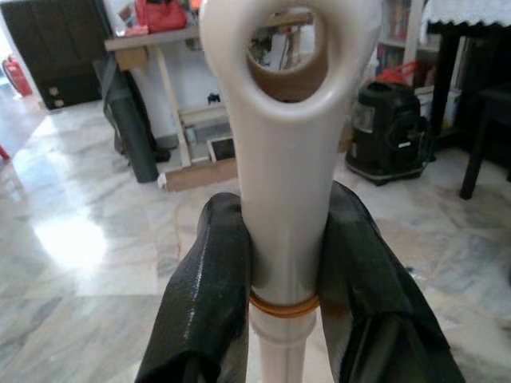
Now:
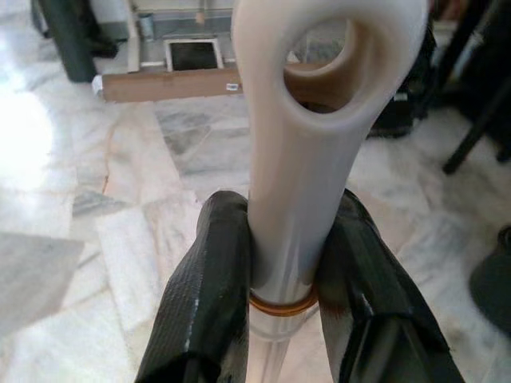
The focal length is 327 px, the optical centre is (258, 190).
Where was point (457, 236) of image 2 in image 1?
[488, 246]
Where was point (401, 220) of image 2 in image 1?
[432, 241]
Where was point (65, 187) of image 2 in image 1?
[148, 257]
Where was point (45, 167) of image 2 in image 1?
[130, 245]
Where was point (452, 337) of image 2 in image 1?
[505, 328]
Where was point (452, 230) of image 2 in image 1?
[481, 241]
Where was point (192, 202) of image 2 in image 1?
hidden
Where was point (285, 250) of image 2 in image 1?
moved
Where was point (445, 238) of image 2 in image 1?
[476, 249]
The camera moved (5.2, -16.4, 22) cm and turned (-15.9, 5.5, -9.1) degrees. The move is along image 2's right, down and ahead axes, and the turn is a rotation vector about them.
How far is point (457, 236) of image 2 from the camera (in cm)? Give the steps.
Match in image 1: (488, 246)
Lens distortion: small
Corrected for the turn = (488, 246) rotated by (15.9, -5.5, 9.1) degrees = (436, 185)
Disparity in y = 185 - 236 = -51 px
Pixels from centre = 185 - 190 = -5 px
Depth = (focal length × move down - pixels from centre × move ahead) / disparity = (327 × (-16.4) - (-5) × 22) / (-51) = (-5362.8 - (-110)) / (-51) = -5252.8 / (-51) = 103.0 cm
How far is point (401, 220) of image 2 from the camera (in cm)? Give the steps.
Match in image 1: (432, 241)
Lens distortion: small
Corrected for the turn = (432, 241) rotated by (15.9, -5.5, 9.1) degrees = (389, 173)
Disparity in y = 173 - 220 = -47 px
Pixels from centre = 173 - 190 = -17 px
Depth = (focal length × move down - pixels from centre × move ahead) / disparity = (327 × (-16.4) - (-17) × 22) / (-47) = (-5362.8 - (-374)) / (-47) = -4988.8 / (-47) = 106.1 cm
